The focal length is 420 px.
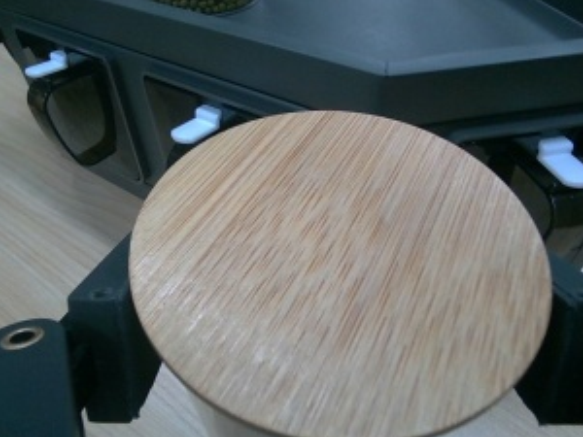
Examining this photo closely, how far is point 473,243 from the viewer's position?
0.221 ft

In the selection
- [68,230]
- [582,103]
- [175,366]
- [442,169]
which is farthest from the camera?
[68,230]

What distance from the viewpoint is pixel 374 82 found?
12.6 cm

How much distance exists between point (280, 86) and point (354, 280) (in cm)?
10.5

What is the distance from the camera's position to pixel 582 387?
72 mm

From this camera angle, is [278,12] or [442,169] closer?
[442,169]

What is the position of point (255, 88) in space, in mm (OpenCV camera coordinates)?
(-14, -49, 158)

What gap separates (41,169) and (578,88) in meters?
0.376

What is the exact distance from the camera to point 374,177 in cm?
7.6

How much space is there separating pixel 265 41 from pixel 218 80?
0.100ft

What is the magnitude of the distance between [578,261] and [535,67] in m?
0.129

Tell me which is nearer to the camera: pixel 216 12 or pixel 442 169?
pixel 442 169

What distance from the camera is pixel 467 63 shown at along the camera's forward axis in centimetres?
12.7

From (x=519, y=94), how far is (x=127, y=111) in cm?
18.1

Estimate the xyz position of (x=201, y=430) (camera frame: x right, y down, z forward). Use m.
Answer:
(-0.044, 0.102, 0.203)

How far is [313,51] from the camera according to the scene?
0.136 meters

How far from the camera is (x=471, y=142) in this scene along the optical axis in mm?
144

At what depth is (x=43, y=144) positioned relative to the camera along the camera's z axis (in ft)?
1.247

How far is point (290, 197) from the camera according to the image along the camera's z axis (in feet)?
0.240

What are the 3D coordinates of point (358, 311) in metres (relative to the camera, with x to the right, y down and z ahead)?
(0.009, 0.013, 0.059)

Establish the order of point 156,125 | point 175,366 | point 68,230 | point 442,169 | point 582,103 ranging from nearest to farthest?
1. point 175,366
2. point 442,169
3. point 582,103
4. point 156,125
5. point 68,230

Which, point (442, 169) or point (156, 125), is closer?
point (442, 169)

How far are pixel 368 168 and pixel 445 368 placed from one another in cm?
3.7
